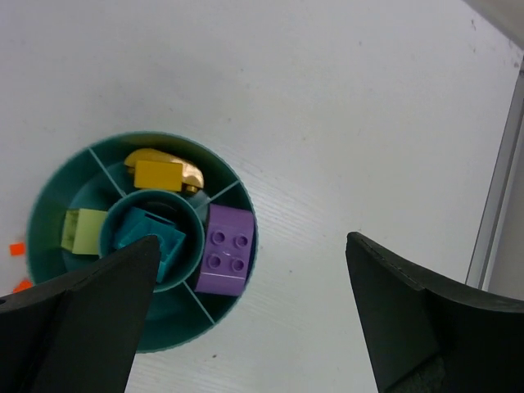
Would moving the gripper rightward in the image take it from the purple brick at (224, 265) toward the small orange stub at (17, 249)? no
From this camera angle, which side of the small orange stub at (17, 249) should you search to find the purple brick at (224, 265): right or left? right
